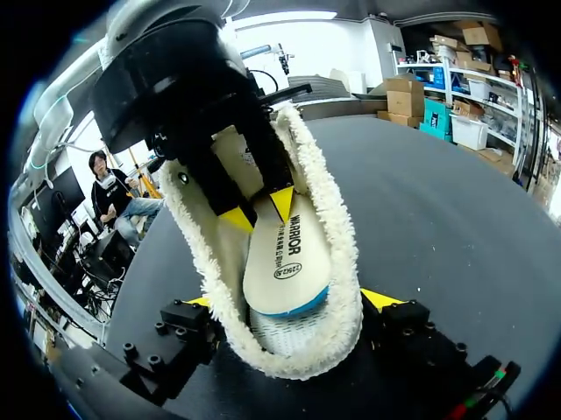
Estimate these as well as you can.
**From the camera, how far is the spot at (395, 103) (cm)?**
The depth is 132.0 centimeters.

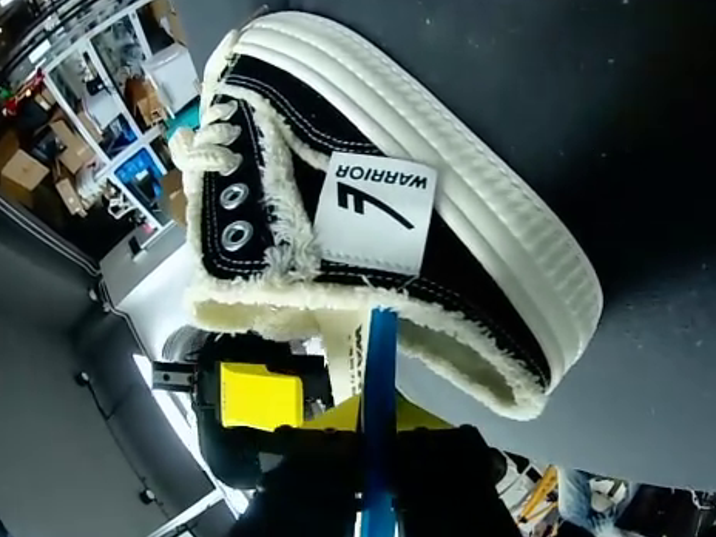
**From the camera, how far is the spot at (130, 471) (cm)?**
The depth is 200.7 centimeters.

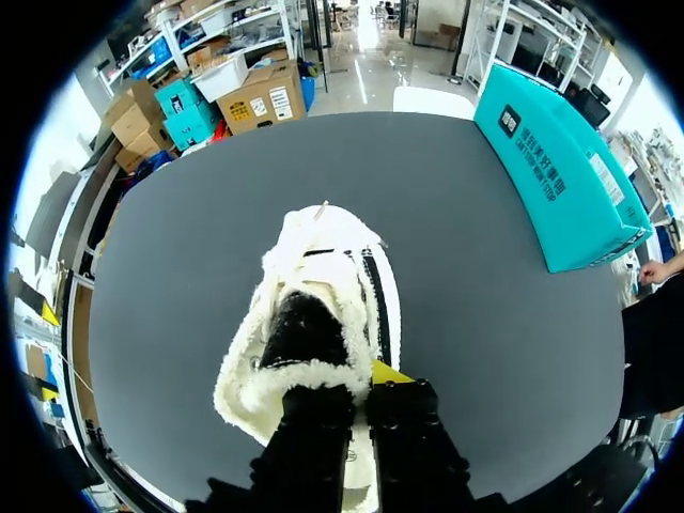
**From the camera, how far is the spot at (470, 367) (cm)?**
The depth is 19.9 centimeters.

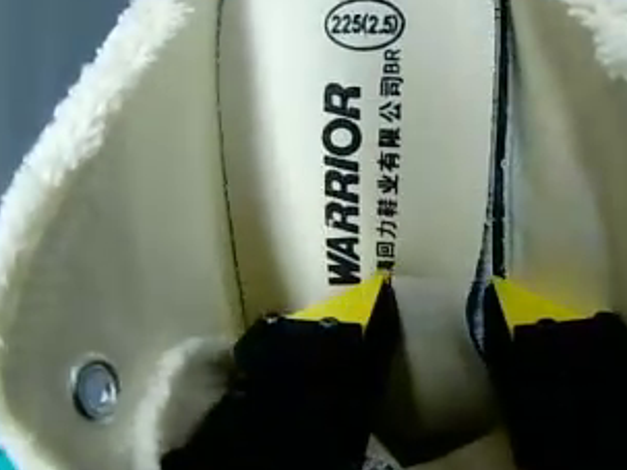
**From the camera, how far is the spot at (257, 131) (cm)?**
The depth is 9.4 centimeters.

